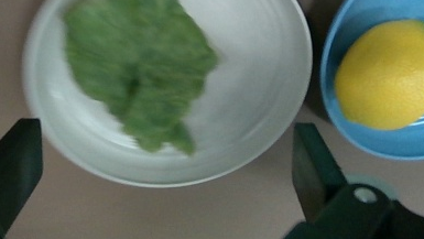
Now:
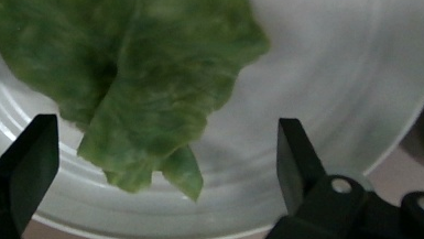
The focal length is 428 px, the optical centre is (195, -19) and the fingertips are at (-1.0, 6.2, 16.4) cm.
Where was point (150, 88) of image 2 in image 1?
[157, 89]
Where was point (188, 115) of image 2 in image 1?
[180, 102]
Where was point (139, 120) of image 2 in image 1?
[153, 108]
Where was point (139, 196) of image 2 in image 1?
[158, 158]
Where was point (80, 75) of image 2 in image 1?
[119, 86]
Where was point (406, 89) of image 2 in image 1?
[298, 76]
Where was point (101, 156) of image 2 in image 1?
[135, 132]
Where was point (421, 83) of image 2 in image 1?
[305, 73]
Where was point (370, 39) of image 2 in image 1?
[276, 51]
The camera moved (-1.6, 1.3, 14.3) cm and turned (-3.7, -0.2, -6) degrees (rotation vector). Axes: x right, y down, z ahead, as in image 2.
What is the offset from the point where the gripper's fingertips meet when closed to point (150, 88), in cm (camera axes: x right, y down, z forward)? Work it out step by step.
Same point in image 1: (157, 89)
Lens distortion: small
Without the rotation = (157, 89) rotated by (3.7, 0.2, 6) degrees = (150, 56)
Disparity in y = 56 - 88 = -32 px
Pixels from centre = 56 - (-19) = 75 px
Depth = (focal length · move down - pixels from centre · move ahead) / disparity = (428 · 1.3 - 75 · 14.3) / (-32) = (556.4 - 1072.5) / (-32) = -516.1 / (-32) = 16.1 cm
Right of the camera = (x - centre x) · depth / focal length = (150 - 195) · 16.1 / 428 = -1.7 cm
Down from the camera = (y - centre y) · depth / focal length = (88 - (-19)) · 16.1 / 428 = 4.0 cm
Offset = (right, down, depth) - fingertips = (-1.7, 4.0, 16.1) - (-1.0, 6.2, 16.4) = (-0.7, -2.2, -0.3) cm
Would closing now pinch that exact spot? no
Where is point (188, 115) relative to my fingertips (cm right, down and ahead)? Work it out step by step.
Same point in image 1: (180, 102)
Lens distortion: small
Without the rotation = (180, 102) rotated by (3.7, 0.2, 6) degrees = (171, 71)
Disparity in y = 71 - 115 = -44 px
Pixels from centre = 71 - (-19) = 90 px
Depth = (focal length · move down - pixels from centre · move ahead) / disparity = (428 · 1.3 - 90 · 14.3) / (-44) = (556.4 - 1287) / (-44) = -730.6 / (-44) = 16.6 cm
Right of the camera = (x - centre x) · depth / focal length = (188 - 195) · 16.6 / 428 = -0.3 cm
Down from the camera = (y - centre y) · depth / focal length = (115 - (-19)) · 16.6 / 428 = 5.2 cm
Offset = (right, down, depth) - fingertips = (-0.3, 5.2, 16.6) - (-1.0, 6.2, 16.4) = (0.7, -1.0, 0.2) cm
Would closing now pinch that exact spot? yes
